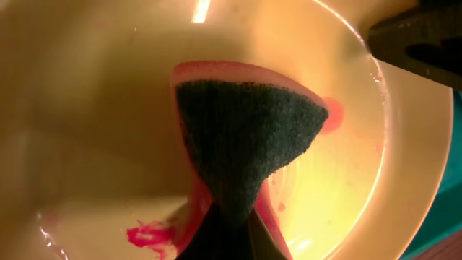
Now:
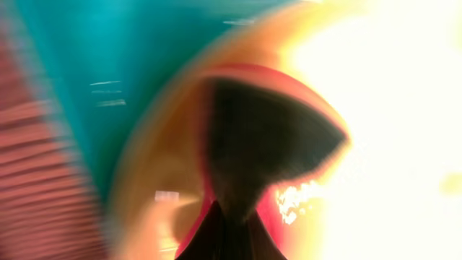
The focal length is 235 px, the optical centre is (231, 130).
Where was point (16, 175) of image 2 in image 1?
out of view
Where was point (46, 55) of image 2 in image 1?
out of view
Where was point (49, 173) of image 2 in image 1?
out of view
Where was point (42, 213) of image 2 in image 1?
out of view
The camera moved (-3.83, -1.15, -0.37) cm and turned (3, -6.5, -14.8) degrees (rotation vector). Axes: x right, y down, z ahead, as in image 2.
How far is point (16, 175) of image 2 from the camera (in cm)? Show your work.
Same point in image 1: out of view, so can't triangulate
Estimated depth: about 10.3 cm
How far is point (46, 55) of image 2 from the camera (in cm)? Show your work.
Same point in image 1: out of view, so can't triangulate
Estimated depth: about 8.8 cm
